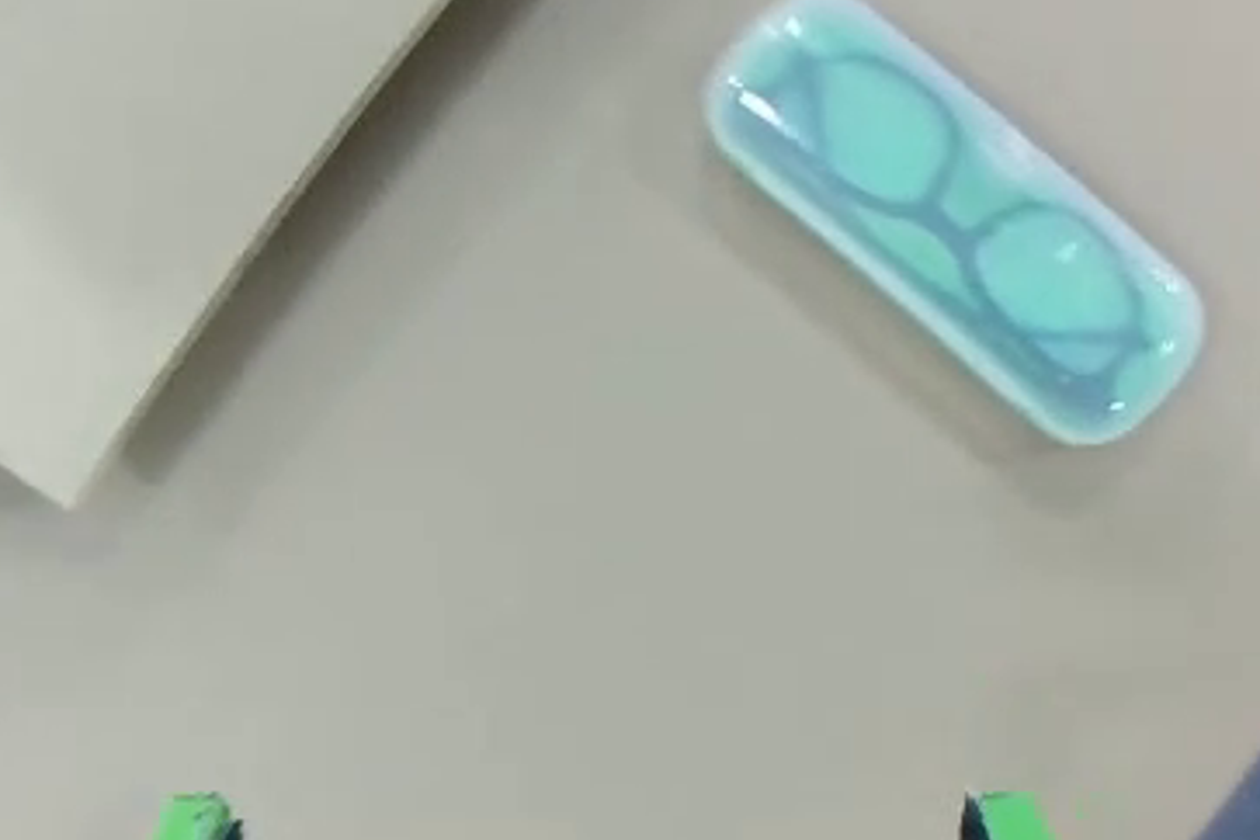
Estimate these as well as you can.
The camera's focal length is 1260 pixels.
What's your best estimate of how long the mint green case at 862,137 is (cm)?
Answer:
That's around 16.2 cm.
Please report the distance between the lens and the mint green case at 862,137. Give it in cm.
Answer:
Roughly 35.0 cm from the viewpoint.
